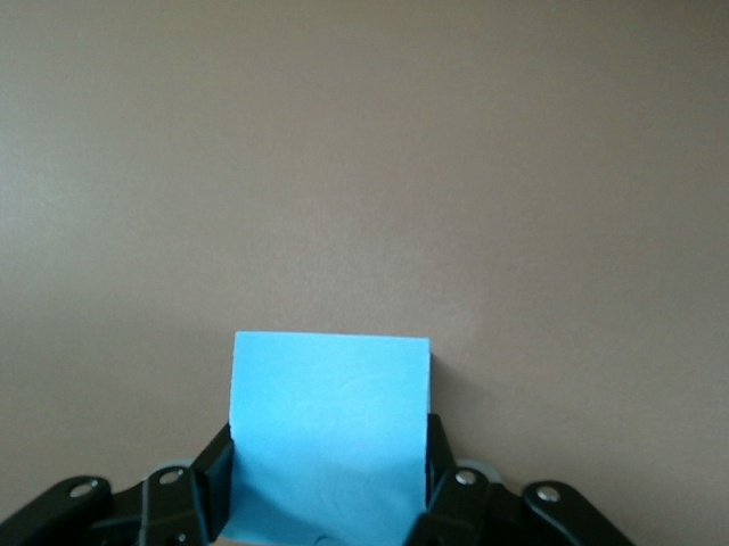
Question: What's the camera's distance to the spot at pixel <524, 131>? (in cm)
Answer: Roughly 20.5 cm.

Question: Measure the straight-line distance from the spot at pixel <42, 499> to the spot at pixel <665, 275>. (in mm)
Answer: About 221 mm, straight-line.

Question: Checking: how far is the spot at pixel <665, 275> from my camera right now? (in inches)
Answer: About 7.1 in from the camera.

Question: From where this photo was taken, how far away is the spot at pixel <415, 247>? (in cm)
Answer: Somewhere near 20.0 cm.

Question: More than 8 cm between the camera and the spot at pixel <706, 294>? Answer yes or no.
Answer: Yes.

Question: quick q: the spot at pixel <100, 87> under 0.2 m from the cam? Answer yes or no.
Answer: No.

